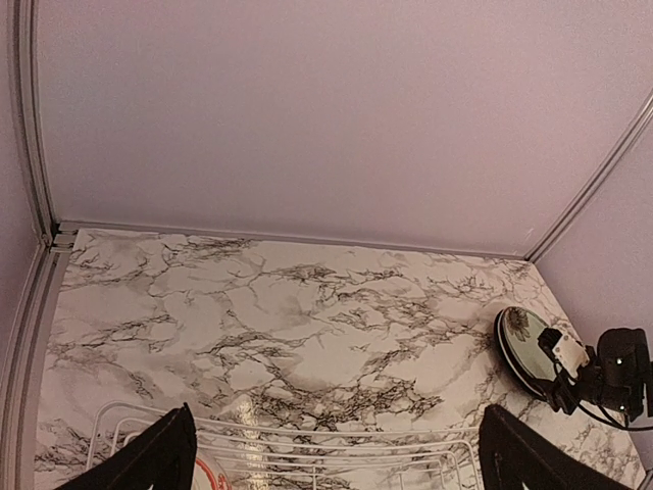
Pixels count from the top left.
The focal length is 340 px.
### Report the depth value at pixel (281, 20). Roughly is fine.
0.35 metres

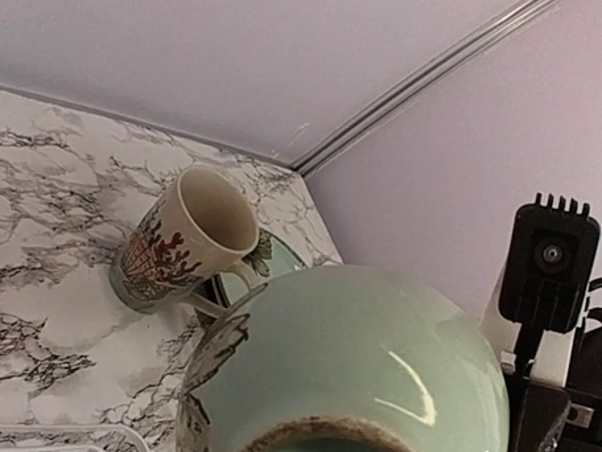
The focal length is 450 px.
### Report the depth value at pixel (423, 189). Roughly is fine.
0.82 metres

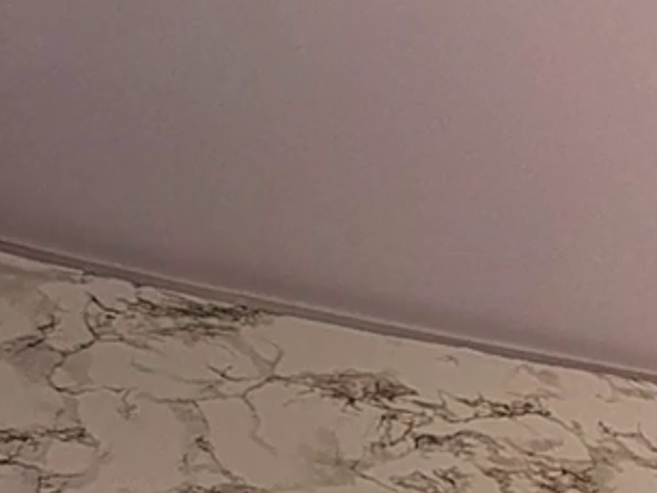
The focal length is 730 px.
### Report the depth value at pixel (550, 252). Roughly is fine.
0.65 metres

